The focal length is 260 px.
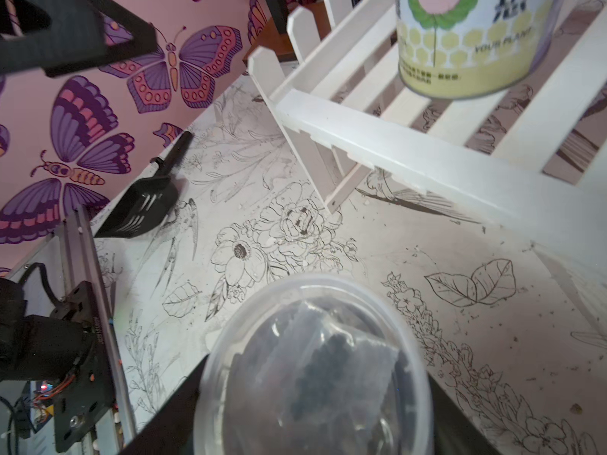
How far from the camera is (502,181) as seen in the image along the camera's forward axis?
96mm

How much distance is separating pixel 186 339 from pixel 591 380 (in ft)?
1.13

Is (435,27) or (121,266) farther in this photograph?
(121,266)

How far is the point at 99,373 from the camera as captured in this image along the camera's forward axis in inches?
12.18

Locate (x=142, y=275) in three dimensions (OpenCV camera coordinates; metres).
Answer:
(-0.230, 0.064, 0.374)

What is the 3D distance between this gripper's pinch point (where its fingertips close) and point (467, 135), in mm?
122

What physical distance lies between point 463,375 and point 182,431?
196 mm

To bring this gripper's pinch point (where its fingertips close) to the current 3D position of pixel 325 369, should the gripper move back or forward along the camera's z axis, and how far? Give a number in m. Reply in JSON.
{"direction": "back", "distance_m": 0.018}

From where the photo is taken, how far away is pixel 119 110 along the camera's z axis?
50.1 centimetres

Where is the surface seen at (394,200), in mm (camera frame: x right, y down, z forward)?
(97, -27, 269)

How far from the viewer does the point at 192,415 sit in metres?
0.07

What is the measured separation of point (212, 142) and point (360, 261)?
34.7 centimetres

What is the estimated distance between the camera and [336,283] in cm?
8.8

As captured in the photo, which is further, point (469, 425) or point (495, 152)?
point (495, 152)

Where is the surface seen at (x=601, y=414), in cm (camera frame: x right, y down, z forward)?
(18.2, 10.6, 15.2)

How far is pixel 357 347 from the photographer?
7.8cm

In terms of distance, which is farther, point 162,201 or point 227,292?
point 162,201

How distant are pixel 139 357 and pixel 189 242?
0.14 meters

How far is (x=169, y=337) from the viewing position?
1.005 feet

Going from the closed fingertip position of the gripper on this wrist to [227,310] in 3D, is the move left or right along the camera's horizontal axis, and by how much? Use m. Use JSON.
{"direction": "left", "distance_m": 0.089}

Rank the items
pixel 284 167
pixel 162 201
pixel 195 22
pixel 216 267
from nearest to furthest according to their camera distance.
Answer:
pixel 216 267 < pixel 284 167 < pixel 162 201 < pixel 195 22

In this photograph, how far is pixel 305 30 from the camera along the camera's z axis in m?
0.17

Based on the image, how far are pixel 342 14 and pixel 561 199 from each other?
176mm

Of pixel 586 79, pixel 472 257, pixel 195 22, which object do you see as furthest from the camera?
pixel 195 22

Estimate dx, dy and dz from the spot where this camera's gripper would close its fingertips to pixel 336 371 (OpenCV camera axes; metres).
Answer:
(0.006, -0.009, -0.019)

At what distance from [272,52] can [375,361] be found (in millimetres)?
172

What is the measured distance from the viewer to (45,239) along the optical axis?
53.3 cm
